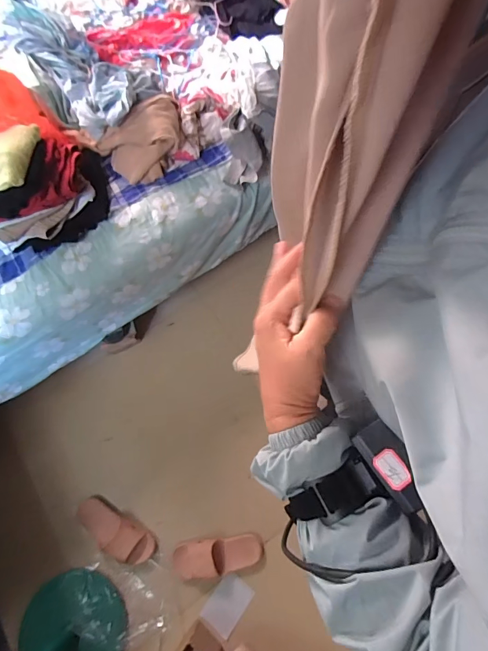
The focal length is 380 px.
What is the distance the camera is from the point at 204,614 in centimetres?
113.6

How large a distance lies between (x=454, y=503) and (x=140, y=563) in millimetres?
1191

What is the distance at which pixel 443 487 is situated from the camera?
21.6 centimetres

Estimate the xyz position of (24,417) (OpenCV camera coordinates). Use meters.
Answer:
(-0.797, 0.331, 1.398)

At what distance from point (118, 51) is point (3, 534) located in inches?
60.74

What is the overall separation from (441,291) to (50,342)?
1.040m

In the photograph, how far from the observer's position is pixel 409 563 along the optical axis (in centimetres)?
27.8

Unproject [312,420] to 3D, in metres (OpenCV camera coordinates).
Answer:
(0.056, 0.077, 0.318)

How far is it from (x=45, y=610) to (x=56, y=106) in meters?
1.366

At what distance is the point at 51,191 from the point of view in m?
0.881

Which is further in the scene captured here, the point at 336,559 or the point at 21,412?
the point at 21,412

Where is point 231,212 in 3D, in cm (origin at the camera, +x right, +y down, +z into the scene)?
(-3.5, -32.5, 106.2)

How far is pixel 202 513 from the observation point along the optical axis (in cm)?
119.5

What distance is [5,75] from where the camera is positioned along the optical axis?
0.891 m

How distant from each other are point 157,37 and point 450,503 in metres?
1.400

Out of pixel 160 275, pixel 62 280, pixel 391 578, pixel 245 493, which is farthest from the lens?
pixel 245 493

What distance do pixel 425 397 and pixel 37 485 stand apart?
149.0 centimetres

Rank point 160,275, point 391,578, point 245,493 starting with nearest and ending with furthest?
point 391,578 < point 160,275 < point 245,493

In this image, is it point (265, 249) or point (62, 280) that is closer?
point (62, 280)

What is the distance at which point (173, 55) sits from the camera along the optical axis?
3.691 feet

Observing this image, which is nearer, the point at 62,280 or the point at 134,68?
the point at 62,280

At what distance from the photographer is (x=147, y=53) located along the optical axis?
1.107 metres

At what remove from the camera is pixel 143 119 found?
95.5 cm
